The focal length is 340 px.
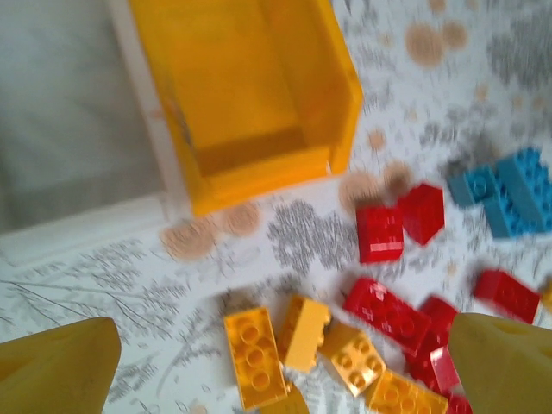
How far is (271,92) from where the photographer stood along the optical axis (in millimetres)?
282

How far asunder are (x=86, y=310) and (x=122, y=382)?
55mm

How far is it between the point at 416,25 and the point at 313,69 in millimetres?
165

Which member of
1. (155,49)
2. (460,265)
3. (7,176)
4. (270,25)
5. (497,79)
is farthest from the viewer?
(497,79)

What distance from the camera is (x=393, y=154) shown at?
30.7 centimetres

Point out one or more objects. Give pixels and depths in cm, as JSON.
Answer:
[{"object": "orange-yellow bin", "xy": [251, 96], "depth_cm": 27.7}]

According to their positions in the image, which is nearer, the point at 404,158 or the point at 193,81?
the point at 193,81

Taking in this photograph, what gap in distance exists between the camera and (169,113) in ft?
0.593

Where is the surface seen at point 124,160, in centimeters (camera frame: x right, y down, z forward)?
(-11.4, -3.5, 24.7)

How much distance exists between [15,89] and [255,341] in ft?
0.806

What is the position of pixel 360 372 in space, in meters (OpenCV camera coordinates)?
(0.056, 0.114, 0.231)

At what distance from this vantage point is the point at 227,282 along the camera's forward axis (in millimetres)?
254

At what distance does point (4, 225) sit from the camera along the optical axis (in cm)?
22.3

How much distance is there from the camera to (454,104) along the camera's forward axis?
333 millimetres

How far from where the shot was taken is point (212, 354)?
244mm

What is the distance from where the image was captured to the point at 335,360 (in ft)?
0.750

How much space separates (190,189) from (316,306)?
11.9 cm

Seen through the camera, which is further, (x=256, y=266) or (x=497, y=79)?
(x=497, y=79)
